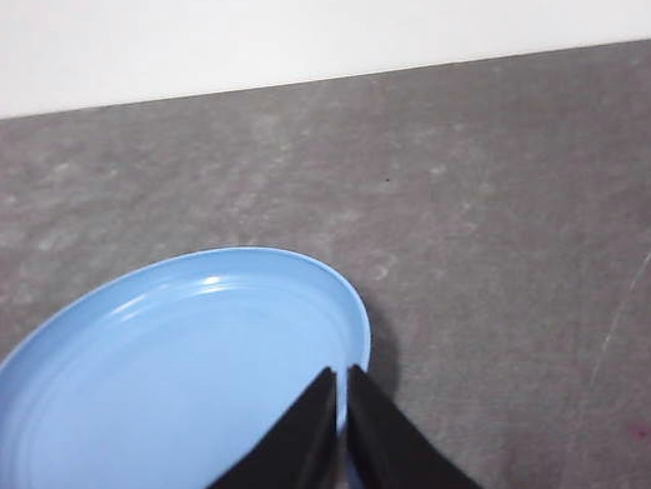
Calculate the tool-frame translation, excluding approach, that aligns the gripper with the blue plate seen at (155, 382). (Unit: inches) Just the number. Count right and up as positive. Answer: -3.9, -4.2
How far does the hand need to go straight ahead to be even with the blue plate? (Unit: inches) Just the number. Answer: 6.1
